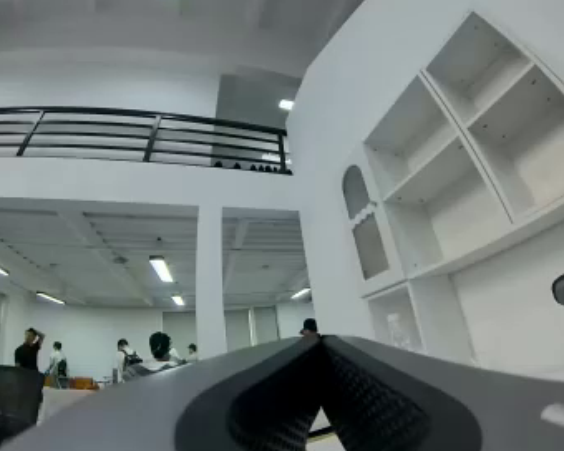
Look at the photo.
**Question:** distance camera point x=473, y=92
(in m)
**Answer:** 0.703 m

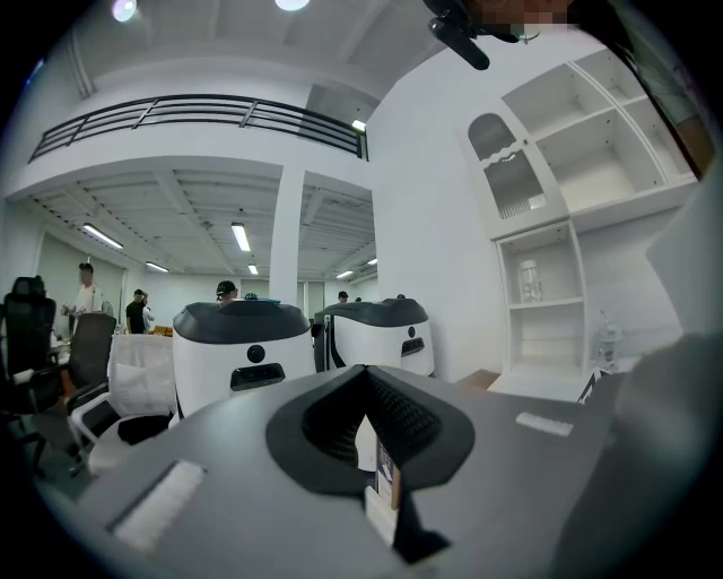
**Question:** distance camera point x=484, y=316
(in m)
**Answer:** 0.747 m

